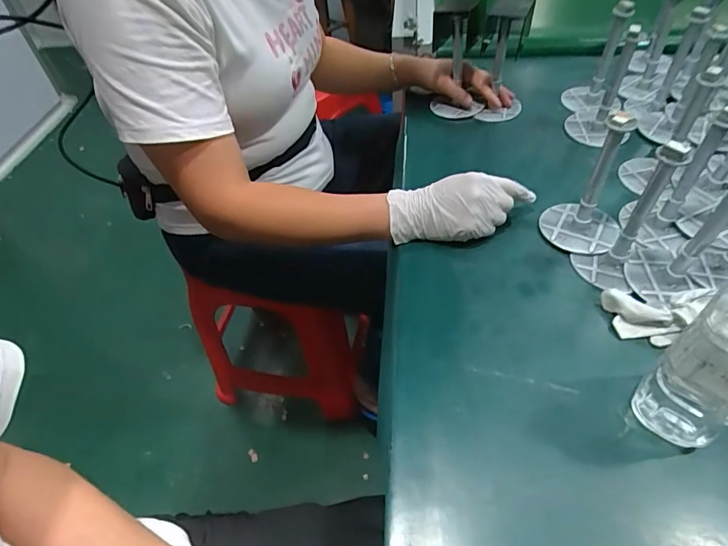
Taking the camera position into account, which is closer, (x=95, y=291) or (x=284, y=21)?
(x=284, y=21)

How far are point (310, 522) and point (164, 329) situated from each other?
1107mm

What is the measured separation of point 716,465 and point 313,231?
1.488 feet

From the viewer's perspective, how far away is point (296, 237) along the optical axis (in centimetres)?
56.4

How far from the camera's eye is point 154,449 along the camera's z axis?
1201mm

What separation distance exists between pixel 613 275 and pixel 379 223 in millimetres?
277

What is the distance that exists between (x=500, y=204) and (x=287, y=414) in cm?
89.0

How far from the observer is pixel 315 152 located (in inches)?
30.06

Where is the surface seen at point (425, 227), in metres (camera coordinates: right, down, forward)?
(0.077, -0.057, 0.566)

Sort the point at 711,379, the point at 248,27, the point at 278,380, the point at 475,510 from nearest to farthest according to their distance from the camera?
the point at 711,379
the point at 475,510
the point at 248,27
the point at 278,380

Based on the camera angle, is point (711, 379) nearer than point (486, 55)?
Yes

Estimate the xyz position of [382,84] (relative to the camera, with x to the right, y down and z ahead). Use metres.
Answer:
(0.037, -0.383, 0.915)

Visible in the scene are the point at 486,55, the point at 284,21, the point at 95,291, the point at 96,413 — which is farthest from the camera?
the point at 95,291

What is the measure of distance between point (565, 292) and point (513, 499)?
0.793 ft

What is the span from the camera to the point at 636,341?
46.3 cm

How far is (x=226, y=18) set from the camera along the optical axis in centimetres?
49.7

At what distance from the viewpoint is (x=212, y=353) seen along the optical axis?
1.092 metres

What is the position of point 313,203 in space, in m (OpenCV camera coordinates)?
(-0.061, -0.084, 0.545)

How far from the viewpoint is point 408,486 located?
1.252ft

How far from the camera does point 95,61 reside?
1.496 ft

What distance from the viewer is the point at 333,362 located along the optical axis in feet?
3.354

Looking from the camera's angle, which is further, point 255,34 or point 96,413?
point 96,413

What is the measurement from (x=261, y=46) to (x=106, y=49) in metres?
0.177
